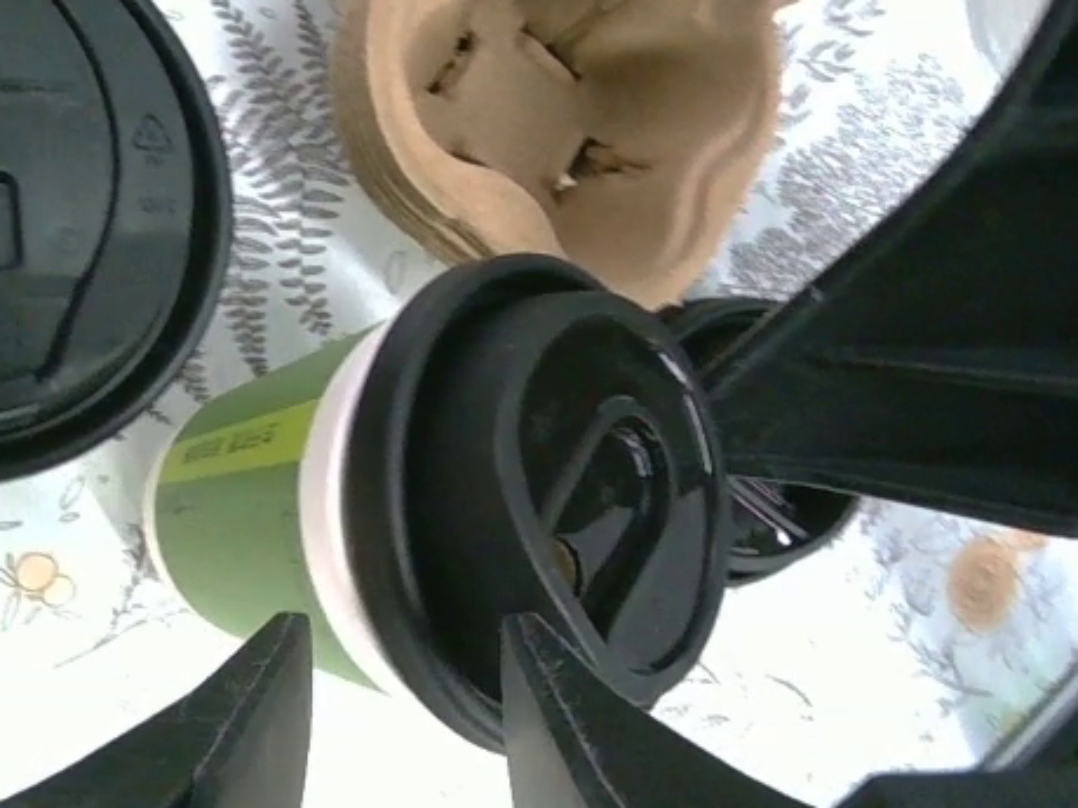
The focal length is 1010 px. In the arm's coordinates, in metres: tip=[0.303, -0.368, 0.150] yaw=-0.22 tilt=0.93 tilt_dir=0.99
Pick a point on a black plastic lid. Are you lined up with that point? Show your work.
Black plastic lid: pixel (790, 517)
Where the gripper would land, going straight down: (404, 617)
Offset right in the image ≈ 0.168 m
Offset up in the image ≈ 0.008 m
Image right, in the arm's axes = (cos(yaw), sin(yaw)) = (cos(-0.22), sin(-0.22)) = (0.976, -0.218)
Image up, in the arm's axes = (-sin(yaw), cos(yaw)) = (0.218, 0.976)
Move = offset right × image right + offset up × image up = 0.168 × (0.976, -0.218) + 0.008 × (0.218, 0.976) = (0.166, -0.029) m
Goal = tip + move = (0.303, -0.368) + (0.166, -0.029) = (0.469, -0.397) m
Distance to move = √(0.166² + (-0.029)²) = 0.169 m
Lined up (within 0.02 m)? 0.169 ≥ 0.02, so no
